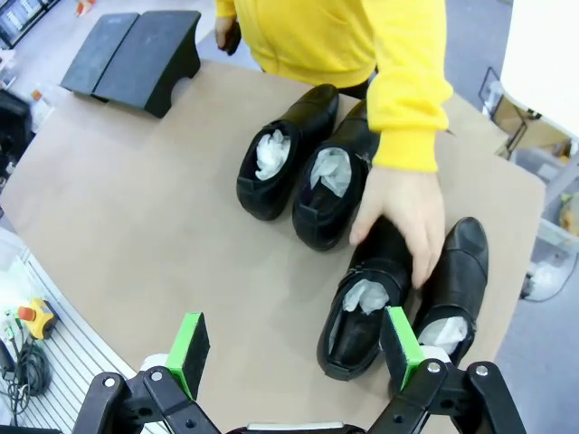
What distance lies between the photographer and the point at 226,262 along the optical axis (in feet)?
1.618

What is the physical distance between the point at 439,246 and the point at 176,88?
2.014ft

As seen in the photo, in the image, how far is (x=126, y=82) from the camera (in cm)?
61.6

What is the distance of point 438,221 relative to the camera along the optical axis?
34.9cm

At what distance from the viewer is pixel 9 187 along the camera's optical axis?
700 millimetres

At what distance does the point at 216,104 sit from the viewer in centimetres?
62.3

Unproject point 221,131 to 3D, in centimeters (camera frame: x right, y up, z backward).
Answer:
(-12.7, 17.2, -59.3)

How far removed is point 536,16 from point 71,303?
1.295m

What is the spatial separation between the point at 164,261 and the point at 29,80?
13.278 ft

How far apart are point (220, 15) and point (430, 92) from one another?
2.070ft

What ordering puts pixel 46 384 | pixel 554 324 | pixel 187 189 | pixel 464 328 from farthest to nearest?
pixel 554 324, pixel 46 384, pixel 187 189, pixel 464 328

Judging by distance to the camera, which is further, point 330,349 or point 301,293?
point 301,293

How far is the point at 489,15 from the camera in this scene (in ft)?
5.724

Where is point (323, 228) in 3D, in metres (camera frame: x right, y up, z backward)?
(0.043, -0.007, -0.406)

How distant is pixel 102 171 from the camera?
622 mm

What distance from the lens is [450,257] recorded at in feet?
1.284

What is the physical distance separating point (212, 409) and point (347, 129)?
45.6cm

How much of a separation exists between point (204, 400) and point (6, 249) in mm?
730

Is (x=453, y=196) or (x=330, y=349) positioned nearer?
(x=330, y=349)

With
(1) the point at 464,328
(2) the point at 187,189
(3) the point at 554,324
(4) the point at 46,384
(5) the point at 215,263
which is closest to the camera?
(1) the point at 464,328

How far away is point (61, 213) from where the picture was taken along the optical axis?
607 mm

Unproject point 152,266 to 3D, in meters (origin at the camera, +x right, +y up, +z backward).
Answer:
(-0.228, -0.072, -0.515)

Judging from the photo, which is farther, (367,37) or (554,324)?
(554,324)
